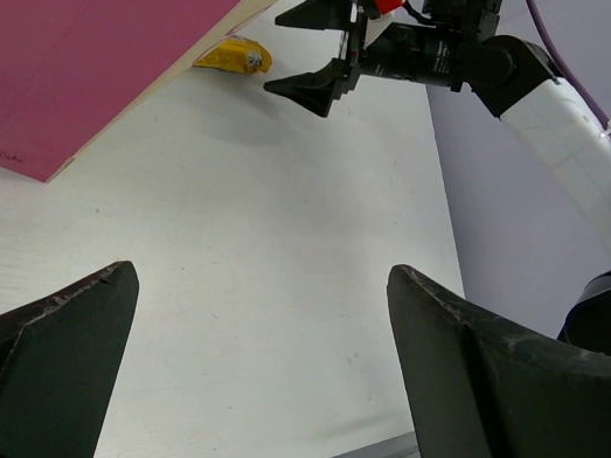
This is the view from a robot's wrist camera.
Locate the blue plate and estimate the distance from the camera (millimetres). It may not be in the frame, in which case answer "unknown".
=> unknown
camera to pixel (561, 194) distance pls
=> around 807 millimetres
